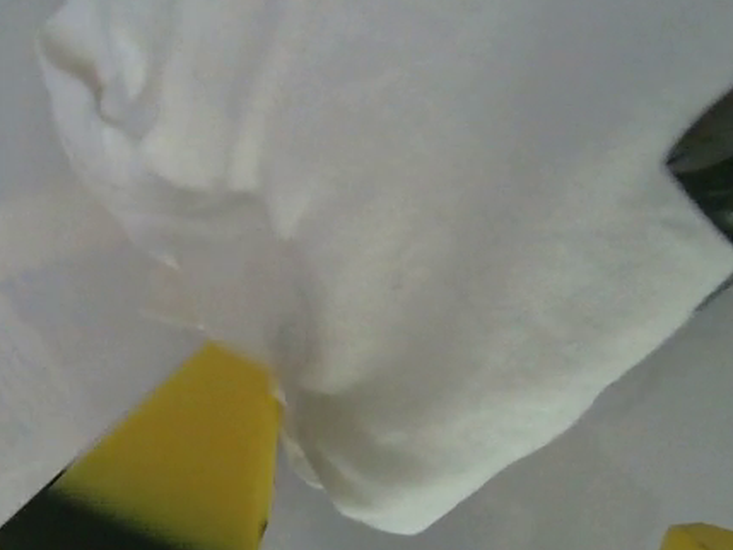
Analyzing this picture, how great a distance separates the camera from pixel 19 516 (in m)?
0.10

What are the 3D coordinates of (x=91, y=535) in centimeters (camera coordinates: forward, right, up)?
(9.7, -4.2, -4.0)

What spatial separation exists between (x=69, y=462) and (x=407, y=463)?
1.104 ft

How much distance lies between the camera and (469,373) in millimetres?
127

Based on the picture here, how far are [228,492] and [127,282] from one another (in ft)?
0.63

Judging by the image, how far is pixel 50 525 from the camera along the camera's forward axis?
97 millimetres

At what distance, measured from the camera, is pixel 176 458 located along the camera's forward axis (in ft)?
0.34

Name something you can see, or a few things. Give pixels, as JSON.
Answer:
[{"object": "t-shirt", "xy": [422, 193]}]

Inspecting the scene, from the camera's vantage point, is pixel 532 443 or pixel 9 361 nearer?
pixel 532 443

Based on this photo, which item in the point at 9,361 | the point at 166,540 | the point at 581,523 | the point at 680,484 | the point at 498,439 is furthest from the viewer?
the point at 9,361

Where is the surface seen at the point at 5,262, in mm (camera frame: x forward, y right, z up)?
(355, -198, 7)

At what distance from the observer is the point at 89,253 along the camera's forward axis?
29.1cm

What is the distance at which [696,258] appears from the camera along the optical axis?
0.10m

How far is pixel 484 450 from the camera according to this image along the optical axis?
13.2cm

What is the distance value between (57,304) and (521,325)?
0.921 feet

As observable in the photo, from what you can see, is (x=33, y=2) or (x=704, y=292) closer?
(x=704, y=292)

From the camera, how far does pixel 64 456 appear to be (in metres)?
0.41

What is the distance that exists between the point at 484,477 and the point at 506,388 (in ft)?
0.08
